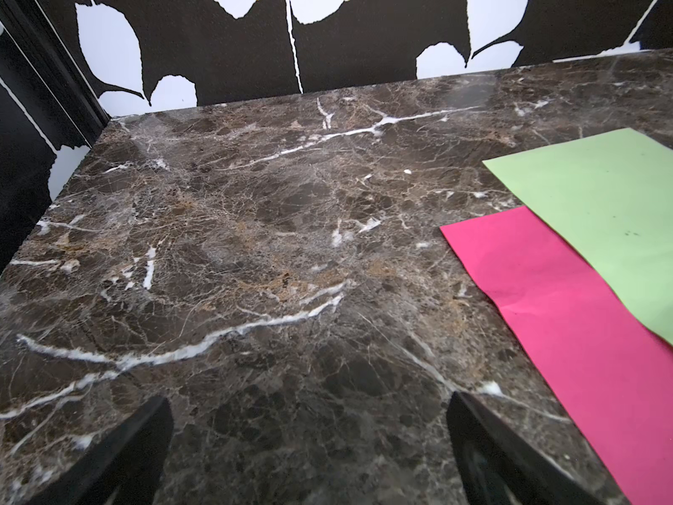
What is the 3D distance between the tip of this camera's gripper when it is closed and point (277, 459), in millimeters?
67

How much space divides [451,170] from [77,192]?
14.43 inches

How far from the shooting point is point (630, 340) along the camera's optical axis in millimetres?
176

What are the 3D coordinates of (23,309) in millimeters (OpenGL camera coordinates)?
(-231, -40, -185)

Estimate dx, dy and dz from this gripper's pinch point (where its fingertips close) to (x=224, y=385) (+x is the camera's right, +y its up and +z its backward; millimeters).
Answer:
(-55, -24, -63)

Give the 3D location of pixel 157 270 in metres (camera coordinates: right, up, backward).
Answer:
(-0.139, -0.013, -0.205)

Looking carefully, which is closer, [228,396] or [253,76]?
[228,396]

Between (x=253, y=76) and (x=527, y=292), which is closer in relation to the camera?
(x=527, y=292)

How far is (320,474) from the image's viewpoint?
0.449ft

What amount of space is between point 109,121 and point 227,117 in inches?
7.61

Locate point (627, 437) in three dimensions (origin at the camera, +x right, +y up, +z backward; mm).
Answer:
(133, -80, -149)

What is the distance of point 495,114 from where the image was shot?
31.9cm

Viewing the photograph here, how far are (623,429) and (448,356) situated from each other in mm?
77

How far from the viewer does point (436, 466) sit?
14.0 centimetres

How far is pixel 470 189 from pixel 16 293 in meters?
0.372

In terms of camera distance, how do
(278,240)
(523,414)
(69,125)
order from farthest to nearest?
(69,125)
(278,240)
(523,414)

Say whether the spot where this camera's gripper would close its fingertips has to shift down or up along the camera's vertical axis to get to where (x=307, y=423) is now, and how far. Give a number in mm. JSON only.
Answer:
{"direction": "down", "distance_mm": 35}

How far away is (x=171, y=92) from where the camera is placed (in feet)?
1.213

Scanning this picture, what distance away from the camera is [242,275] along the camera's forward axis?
0.202 meters

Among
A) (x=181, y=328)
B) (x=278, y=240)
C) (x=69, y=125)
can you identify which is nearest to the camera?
(x=181, y=328)

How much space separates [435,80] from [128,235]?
0.387 metres

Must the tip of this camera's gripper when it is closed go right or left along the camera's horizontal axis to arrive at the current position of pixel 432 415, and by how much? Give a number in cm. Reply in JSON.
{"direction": "right", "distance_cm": 5.9}

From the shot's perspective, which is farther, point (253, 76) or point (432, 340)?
point (253, 76)

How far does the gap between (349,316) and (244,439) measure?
0.282 feet

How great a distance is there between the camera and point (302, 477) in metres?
0.136

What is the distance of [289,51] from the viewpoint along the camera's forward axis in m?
0.361

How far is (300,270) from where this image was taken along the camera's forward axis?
0.672ft
